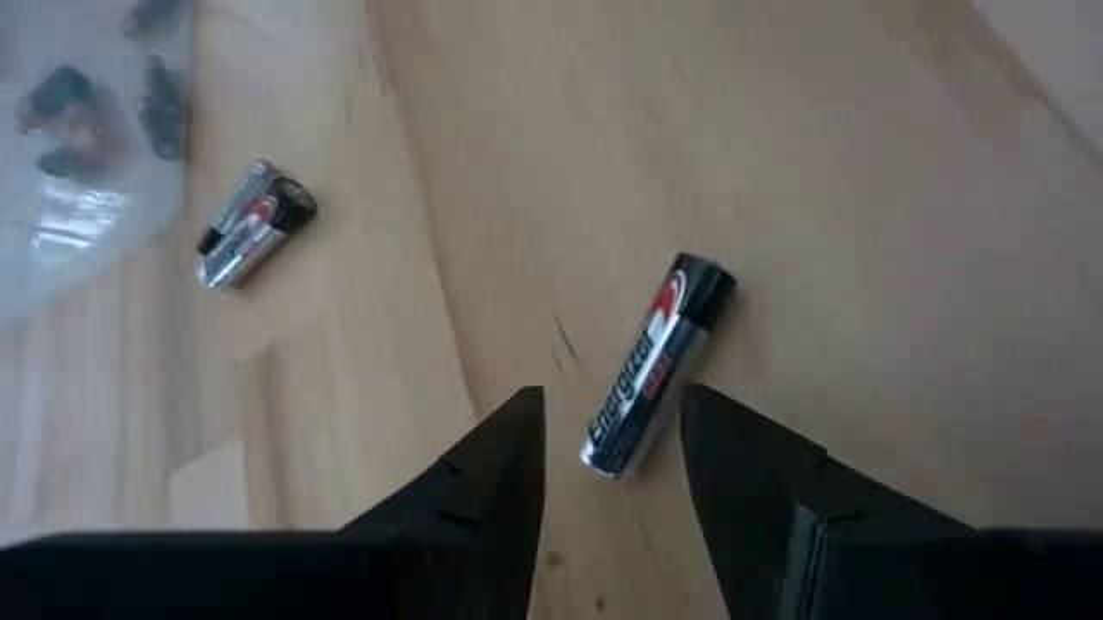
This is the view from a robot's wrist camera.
For a two-finger grasp, how wide is the black-and-silver battery at (281, 212) (centimeters)? Tell me briefly.
=> In reality, the black-and-silver battery at (281, 212) is 1.6 centimeters wide.
What depth would a depth sensor at the camera report for the black-and-silver battery at (281, 212) (centimeters)? Tell me briefly.
=> Seen from the camera, the black-and-silver battery at (281, 212) lies at a depth of 19.1 centimeters.
